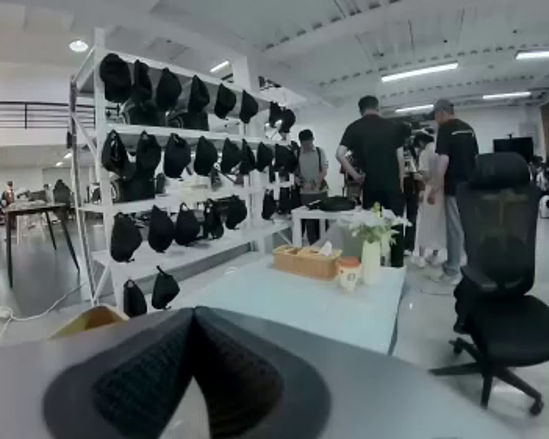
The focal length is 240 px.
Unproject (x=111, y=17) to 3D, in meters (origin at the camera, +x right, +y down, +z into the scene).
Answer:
(-1.255, -1.747, 1.253)

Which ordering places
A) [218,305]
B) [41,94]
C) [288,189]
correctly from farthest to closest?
[41,94] → [288,189] → [218,305]

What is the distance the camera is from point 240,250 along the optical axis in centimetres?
294.2

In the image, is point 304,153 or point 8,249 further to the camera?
point 304,153

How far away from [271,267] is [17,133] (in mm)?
6826

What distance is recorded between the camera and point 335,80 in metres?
4.43

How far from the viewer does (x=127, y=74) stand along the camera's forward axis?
87.7 cm

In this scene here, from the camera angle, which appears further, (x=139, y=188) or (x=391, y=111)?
(x=391, y=111)

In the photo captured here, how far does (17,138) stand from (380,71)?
8.32 metres

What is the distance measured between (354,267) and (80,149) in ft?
5.61

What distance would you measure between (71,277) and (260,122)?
110.96 inches

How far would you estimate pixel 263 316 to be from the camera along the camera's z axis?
0.81 metres

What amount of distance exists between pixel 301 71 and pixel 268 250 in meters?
3.12

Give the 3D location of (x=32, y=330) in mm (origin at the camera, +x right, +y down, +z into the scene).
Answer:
(-1454, 794, 929)

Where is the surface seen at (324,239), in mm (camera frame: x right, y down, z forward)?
(343, 139, 1688)

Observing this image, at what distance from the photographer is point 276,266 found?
1223 millimetres

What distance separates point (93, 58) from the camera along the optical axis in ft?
2.71

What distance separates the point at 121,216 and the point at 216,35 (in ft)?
7.97

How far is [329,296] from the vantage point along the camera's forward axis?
0.94 meters

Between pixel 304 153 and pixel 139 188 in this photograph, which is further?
pixel 304 153

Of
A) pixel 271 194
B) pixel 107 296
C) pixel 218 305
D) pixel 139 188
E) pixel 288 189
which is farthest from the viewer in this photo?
pixel 288 189

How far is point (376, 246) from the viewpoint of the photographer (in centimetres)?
97.5

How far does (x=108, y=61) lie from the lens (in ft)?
2.60
